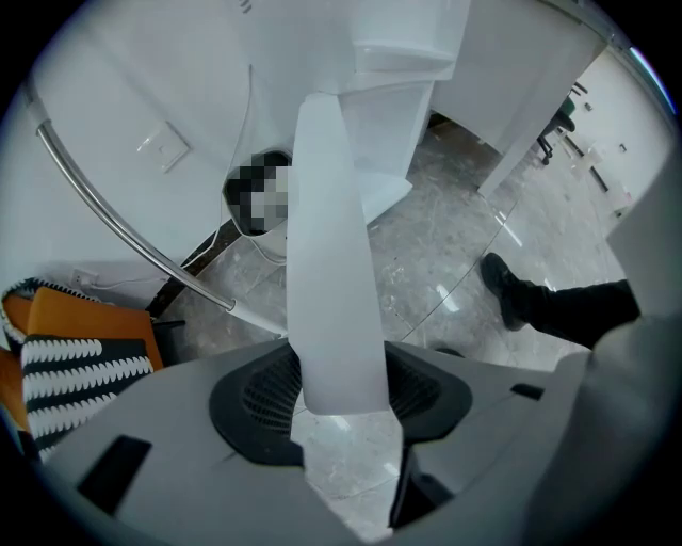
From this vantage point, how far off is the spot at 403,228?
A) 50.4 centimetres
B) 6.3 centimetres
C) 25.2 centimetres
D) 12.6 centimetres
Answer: A
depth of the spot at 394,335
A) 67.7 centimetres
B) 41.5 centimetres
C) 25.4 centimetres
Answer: B
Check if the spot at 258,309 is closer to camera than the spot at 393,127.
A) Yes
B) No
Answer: B
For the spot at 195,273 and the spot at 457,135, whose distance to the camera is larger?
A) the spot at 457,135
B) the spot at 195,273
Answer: A
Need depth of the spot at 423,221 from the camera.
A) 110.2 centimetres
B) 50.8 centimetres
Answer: B
